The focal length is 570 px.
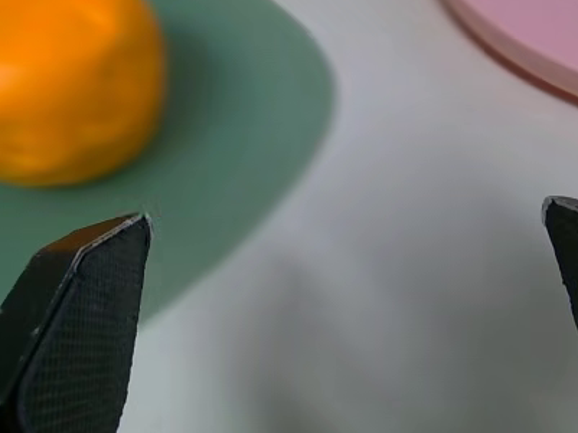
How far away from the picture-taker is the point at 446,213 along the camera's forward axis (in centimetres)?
18.2

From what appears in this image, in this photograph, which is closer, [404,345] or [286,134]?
[404,345]

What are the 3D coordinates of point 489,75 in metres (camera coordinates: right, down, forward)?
(0.077, -0.054, 0.216)

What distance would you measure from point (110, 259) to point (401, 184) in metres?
0.125

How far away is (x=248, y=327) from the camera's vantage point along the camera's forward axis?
0.161 metres

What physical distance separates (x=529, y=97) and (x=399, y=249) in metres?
0.086

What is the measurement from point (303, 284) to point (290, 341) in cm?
1.8

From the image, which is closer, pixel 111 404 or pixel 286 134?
pixel 111 404

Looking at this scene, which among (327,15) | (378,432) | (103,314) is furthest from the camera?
(327,15)

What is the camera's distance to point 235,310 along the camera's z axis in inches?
6.46

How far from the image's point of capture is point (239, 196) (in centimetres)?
18.5

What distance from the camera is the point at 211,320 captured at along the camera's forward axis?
0.533ft

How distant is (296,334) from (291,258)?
0.024 m

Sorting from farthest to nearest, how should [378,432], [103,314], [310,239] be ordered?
1. [310,239]
2. [378,432]
3. [103,314]

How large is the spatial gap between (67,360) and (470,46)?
0.204 meters

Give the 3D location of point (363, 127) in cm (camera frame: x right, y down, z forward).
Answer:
(2.7, -3.2, 20.3)

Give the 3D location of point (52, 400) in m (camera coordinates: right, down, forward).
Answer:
(-0.026, 0.021, 0.064)

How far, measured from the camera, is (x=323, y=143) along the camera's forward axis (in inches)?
7.80

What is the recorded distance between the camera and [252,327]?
161 millimetres

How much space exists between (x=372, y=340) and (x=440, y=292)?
25 mm

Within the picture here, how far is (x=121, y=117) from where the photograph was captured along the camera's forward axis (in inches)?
6.12

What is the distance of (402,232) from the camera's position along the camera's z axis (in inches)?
7.04
